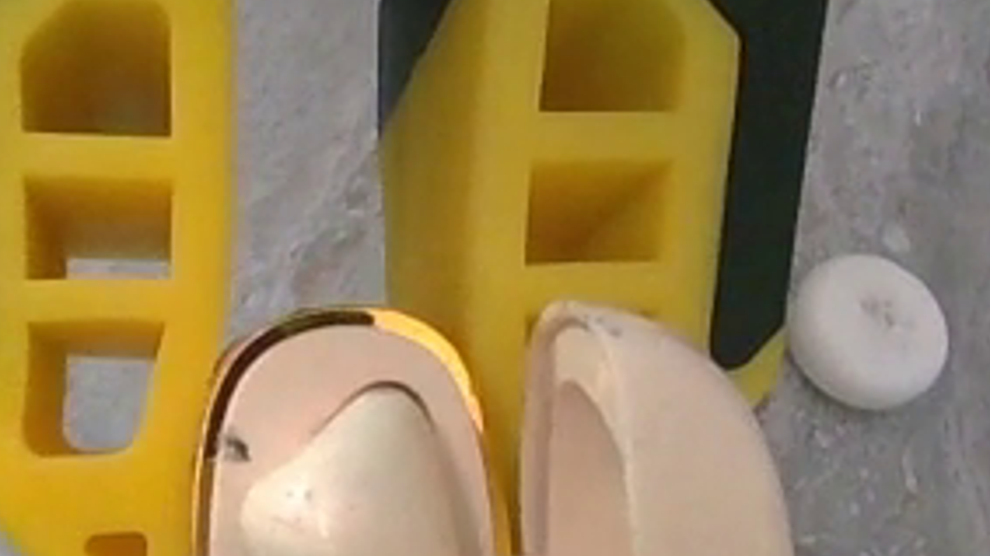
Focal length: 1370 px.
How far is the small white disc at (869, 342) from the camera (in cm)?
43.0
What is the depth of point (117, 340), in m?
0.10
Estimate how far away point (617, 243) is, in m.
0.11
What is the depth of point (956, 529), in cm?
41.0
